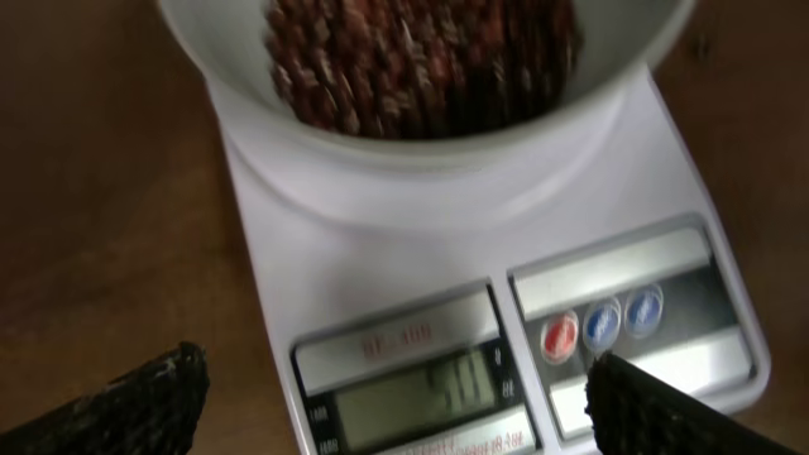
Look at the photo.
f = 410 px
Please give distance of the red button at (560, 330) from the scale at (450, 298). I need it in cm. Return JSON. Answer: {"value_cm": 3.7}
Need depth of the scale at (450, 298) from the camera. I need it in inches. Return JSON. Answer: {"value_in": 5.2}
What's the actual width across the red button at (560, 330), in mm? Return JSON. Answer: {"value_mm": 12}
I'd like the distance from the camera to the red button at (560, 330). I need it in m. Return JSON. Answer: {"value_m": 0.132}
